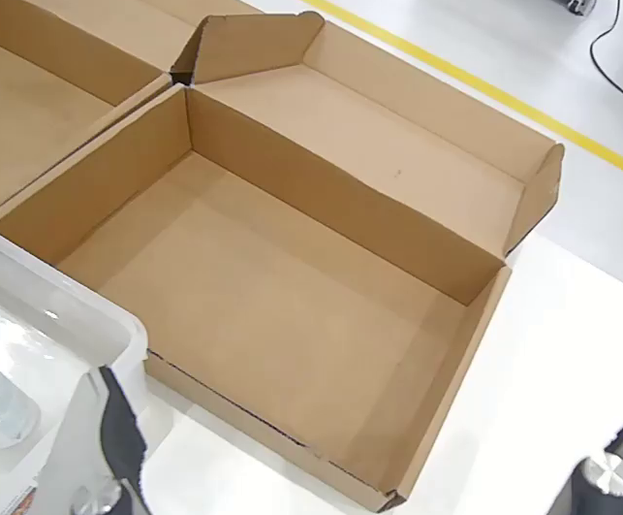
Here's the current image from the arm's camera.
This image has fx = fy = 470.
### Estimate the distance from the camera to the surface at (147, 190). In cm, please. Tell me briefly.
The camera is 44.6 cm from the surface at (147, 190).

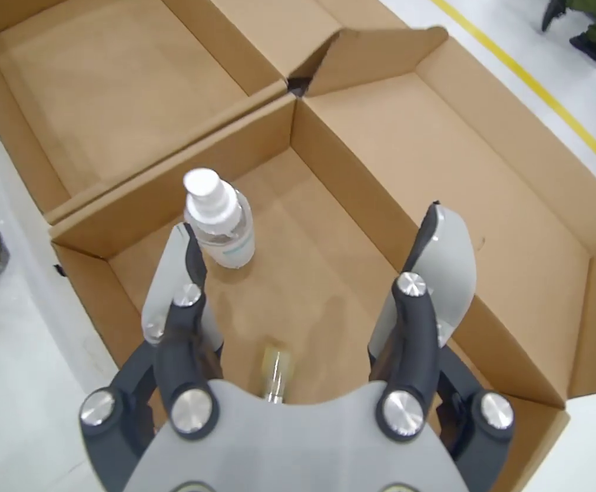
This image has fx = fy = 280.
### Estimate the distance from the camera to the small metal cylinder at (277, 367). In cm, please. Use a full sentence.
The camera is 23.8 cm from the small metal cylinder at (277, 367).

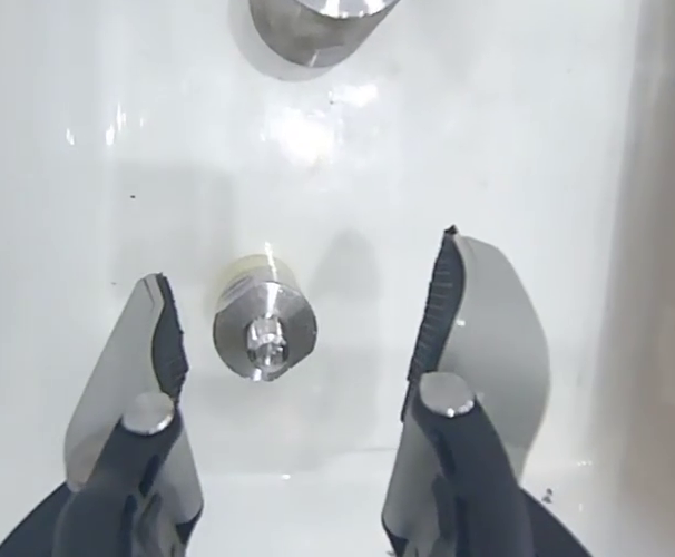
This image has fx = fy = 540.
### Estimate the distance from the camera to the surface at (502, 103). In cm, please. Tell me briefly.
The camera is 16.9 cm from the surface at (502, 103).

